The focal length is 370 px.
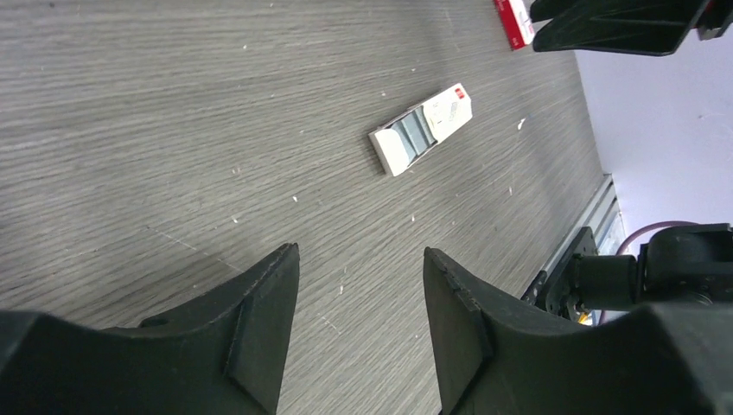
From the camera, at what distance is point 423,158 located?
27.4cm

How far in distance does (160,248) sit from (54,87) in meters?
0.067

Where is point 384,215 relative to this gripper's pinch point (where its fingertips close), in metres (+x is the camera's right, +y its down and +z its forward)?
(0.014, -0.014, 0.089)

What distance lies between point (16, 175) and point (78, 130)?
0.93 inches

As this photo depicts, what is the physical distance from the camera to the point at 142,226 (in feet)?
0.470

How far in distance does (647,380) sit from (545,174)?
17.76 inches

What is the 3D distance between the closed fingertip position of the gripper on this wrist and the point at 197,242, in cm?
6.9

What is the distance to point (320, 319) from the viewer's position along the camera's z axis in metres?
0.195

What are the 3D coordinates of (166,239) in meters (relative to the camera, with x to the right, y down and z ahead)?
(-0.080, 0.012, 0.149)

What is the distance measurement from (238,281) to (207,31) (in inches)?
5.08

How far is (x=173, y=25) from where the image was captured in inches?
6.31

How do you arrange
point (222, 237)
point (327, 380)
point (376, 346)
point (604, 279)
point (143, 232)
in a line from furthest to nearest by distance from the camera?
1. point (604, 279)
2. point (376, 346)
3. point (327, 380)
4. point (222, 237)
5. point (143, 232)

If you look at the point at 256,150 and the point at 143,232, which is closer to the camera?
the point at 143,232

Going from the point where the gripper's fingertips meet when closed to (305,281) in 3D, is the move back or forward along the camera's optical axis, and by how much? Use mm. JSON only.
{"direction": "forward", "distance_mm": 43}

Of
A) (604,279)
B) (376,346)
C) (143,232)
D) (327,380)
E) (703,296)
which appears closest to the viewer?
(143,232)

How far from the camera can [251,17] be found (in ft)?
0.617

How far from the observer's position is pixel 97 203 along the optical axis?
13.4 cm

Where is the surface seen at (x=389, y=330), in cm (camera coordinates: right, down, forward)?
(1.5, 7.4, 22.9)

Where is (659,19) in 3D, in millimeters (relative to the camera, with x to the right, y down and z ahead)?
(170, -110, 214)

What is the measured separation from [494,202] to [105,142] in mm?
299

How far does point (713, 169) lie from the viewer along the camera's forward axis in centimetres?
56.2

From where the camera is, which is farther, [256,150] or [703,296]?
[703,296]

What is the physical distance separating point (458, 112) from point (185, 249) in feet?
0.692

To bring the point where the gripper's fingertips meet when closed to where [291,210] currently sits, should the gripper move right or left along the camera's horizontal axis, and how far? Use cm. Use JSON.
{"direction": "left", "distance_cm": 3.5}

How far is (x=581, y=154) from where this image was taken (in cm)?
55.6

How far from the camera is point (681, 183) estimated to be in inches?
23.46

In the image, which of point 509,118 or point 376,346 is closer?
point 376,346
